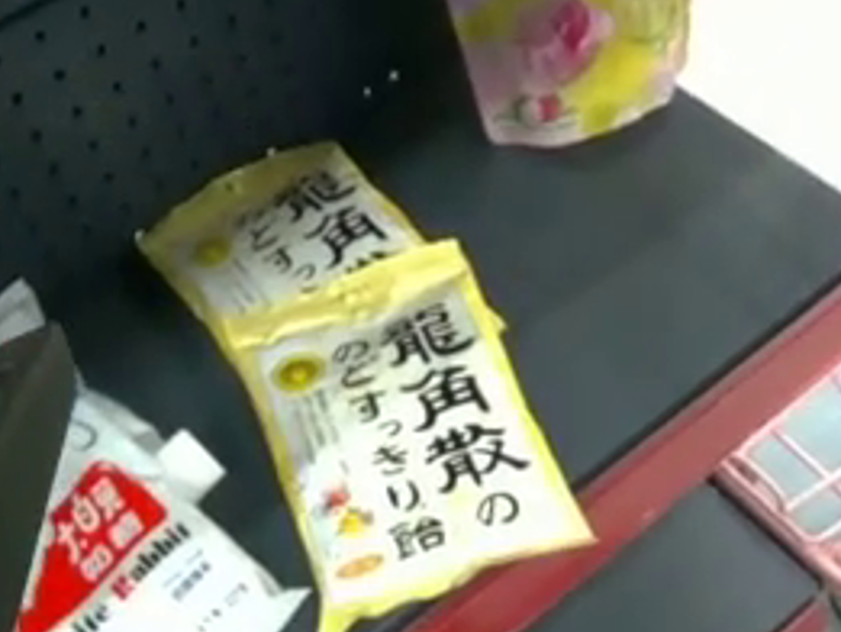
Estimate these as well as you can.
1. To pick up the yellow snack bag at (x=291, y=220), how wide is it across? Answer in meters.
Approximately 0.126 m.
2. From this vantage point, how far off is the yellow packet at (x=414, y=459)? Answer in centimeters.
Looks like 51.4 cm.
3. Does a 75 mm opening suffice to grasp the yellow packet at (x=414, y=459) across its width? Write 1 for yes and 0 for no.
0
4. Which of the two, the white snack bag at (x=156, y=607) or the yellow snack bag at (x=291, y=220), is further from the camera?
That would be the yellow snack bag.
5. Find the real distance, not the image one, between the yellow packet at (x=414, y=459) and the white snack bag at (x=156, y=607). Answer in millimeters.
roughly 138 mm
